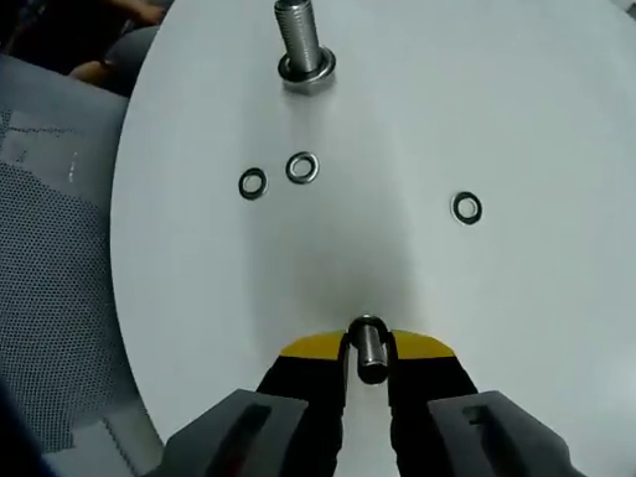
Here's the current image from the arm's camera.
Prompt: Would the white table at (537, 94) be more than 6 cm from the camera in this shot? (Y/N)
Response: Y.

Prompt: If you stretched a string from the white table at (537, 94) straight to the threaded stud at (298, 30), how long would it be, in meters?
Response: The distance is about 0.183 m.

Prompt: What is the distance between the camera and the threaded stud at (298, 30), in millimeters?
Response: It's roughly 102 mm from the lens.

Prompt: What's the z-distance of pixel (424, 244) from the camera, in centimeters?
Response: 13.0 cm or so.

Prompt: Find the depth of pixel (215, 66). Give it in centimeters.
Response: The camera is 17.0 cm from pixel (215, 66).

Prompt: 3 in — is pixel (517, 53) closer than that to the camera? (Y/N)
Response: N.

